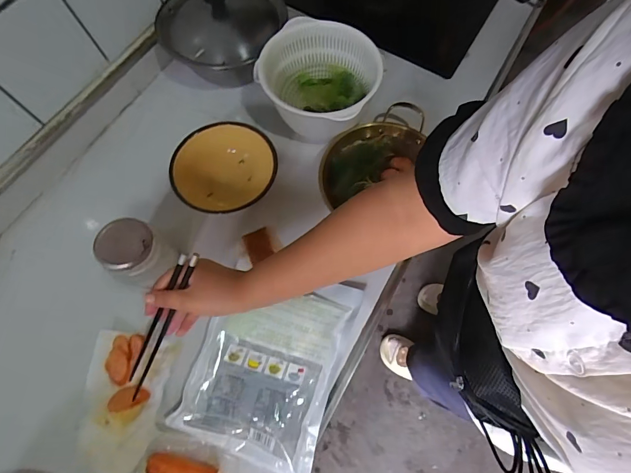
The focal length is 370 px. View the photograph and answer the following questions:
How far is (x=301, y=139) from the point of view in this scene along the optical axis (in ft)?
2.37

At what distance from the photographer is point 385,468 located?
4.343 feet

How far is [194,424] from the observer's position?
20.61 inches

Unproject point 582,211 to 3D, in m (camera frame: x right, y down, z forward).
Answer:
(0.165, -0.016, 0.211)

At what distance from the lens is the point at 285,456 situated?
0.51 meters

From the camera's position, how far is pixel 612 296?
20.4 centimetres

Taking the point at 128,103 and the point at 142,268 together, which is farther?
the point at 128,103

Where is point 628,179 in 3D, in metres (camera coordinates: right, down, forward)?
(0.171, -0.031, 0.185)

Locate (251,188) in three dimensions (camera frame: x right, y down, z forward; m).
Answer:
(-0.103, -0.081, 0.636)

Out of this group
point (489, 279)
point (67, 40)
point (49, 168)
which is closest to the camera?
point (489, 279)

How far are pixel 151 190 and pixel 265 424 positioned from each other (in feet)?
1.79

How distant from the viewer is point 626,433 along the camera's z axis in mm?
230

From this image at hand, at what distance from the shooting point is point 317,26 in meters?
0.70

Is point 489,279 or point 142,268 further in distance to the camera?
point 142,268

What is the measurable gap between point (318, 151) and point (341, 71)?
0.552ft

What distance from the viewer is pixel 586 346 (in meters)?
0.25

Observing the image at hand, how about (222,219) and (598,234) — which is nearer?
(598,234)

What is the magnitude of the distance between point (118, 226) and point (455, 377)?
48.8cm

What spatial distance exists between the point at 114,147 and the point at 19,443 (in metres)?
0.52

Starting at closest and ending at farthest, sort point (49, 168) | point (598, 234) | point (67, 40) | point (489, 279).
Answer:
point (598, 234) < point (489, 279) < point (67, 40) < point (49, 168)

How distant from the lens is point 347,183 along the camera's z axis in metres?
0.64

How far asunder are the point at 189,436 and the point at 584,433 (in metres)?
0.47

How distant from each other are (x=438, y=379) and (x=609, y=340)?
627 mm
